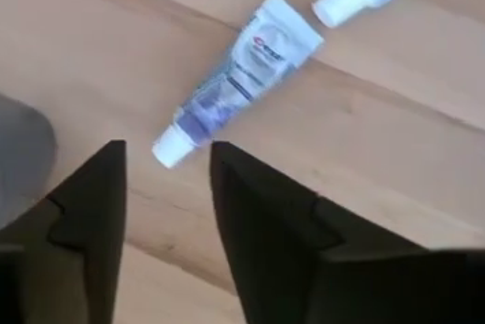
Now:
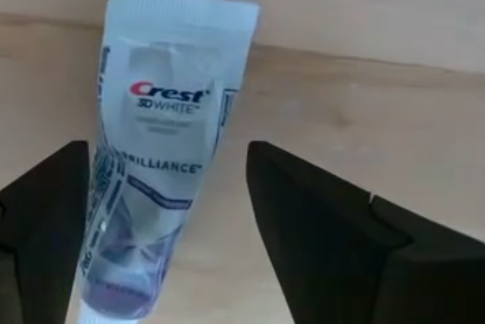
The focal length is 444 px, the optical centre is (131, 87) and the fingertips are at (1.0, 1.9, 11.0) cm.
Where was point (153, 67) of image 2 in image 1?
[269, 34]
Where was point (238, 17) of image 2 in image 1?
[311, 36]
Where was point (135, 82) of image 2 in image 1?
[257, 36]
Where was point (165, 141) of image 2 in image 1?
[256, 67]
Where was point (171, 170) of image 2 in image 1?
[251, 79]
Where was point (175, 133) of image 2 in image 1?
[261, 66]
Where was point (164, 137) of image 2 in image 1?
[256, 65]
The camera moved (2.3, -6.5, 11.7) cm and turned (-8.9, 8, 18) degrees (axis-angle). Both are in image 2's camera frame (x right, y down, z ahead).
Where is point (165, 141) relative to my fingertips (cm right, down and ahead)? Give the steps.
Match in image 1: (256, 67)
Lens distortion: small
Corrected for the turn = (256, 67) rotated by (8.9, -8, -18) degrees = (171, -29)
Parallax in y = -29 − 141 = -170 px
Pixels from centre = -29 − 87 = -116 px
Depth = (focal length × move down − pixels from centre × move ahead) ÷ parallax = (444 × (-6.5) − (-116) × 11.7) ÷ (-170) = (-2886 − (-1357.2)) ÷ (-170) = -1528.8 ÷ (-170) = 9.0 cm
Right of the camera = (x − centre x) × depth ÷ focal length = (165 − 131) × 9.0 ÷ 444 = 0.7 cm
Down from the camera = (y − centre y) × depth ÷ focal length = (141 − 87) × 9.0 ÷ 444 = 1.1 cm
Offset = (right, down, depth) − fingertips = (0.7, 1.1, 9.0) − (1.0, 1.9, 11.0) = (-0.3, -0.8, -2.0) cm
Between the fingers? maybe
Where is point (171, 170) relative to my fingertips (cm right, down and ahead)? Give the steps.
Match in image 1: (251, 79)
Lens distortion: small
Corrected for the turn = (251, 79) rotated by (8.9, -8, -18) degrees = (170, -16)
Parallax in y = -16 − 170 = -186 px
Pixels from centre = -16 − 87 = -103 px
Depth = (focal length × move down − pixels from centre × move ahead) ÷ parallax = (444 × (-6.5) − (-103) × 11.7) ÷ (-186) = (-2886 − (-1205.1)) ÷ (-186) = -1680.9 ÷ (-186) = 9.0 cm
Right of the camera = (x − centre x) × depth ÷ focal length = (171 − 131) × 9.0 ÷ 444 = 0.8 cm
Down from the camera = (y − centre y) × depth ÷ focal length = (170 − 87) × 9.0 ÷ 444 = 1.7 cm
Offset = (right, down, depth) − fingertips = (0.8, 1.7, 9.0) − (1.0, 1.9, 11.0) = (-0.2, -0.2, -2.0) cm
Between the fingers? yes
